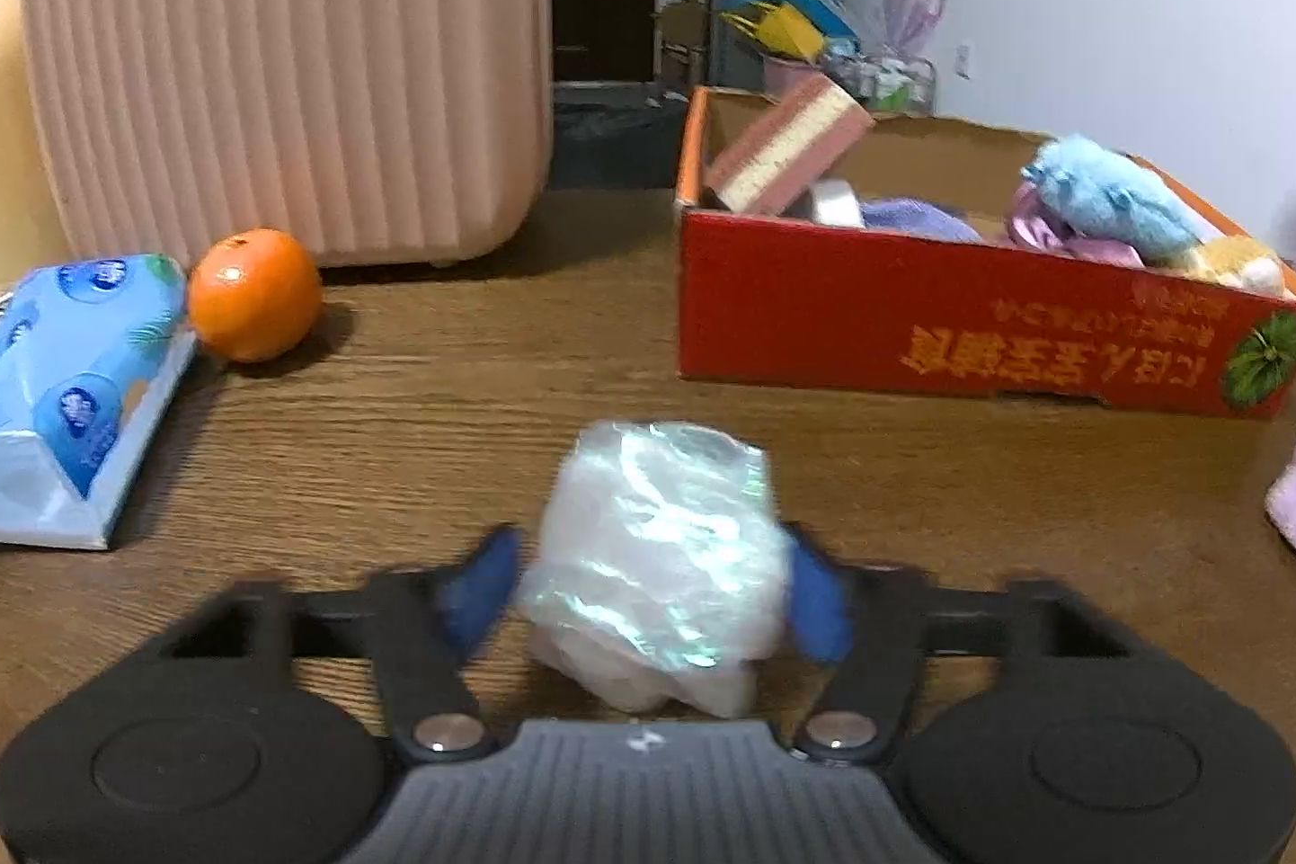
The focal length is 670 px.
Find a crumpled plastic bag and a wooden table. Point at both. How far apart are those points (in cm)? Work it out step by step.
Crumpled plastic bag: at (661, 563), depth ≈ 12.4 cm
Wooden table: at (473, 401), depth ≈ 25.4 cm
Offset in the image plane ≈ 7.4 cm
Depth offset = 25.4 − 12.4 = 13.0 cm
Total distance = √(offset in the image plane² + depth offset²) = √(7.4² + 13.0²) = 15.0 cm
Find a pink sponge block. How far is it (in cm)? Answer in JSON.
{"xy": [787, 145], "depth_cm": 25.3}
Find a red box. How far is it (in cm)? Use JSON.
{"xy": [967, 329], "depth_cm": 23.6}
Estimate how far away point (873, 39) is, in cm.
212.5
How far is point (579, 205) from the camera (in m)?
0.420
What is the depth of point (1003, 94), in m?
1.344
